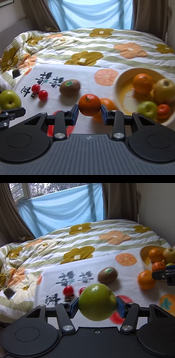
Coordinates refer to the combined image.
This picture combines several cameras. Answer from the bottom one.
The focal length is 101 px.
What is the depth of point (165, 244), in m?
0.691
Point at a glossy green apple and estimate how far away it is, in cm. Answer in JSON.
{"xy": [97, 302], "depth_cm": 11.4}
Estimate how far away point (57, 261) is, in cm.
73.8
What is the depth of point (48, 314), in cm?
9.0
